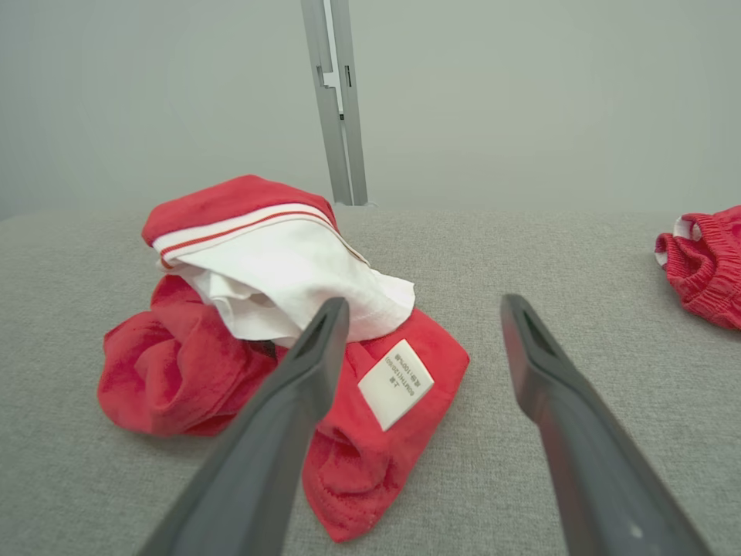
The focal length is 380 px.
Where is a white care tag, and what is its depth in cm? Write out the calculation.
Location: (398, 381)
Opposite edges: (369, 407), (420, 361)
Apparent size = √((420 − 369)² + (407 − 361)²) = 69 px
True size ≈ 3.1 cm
Distance = focal length × true size ÷ apparent size = 380 × 3.1 ÷ 69 = 17.1 cm
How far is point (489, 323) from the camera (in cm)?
27.2
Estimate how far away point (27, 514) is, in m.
0.181
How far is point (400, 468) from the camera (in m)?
0.167
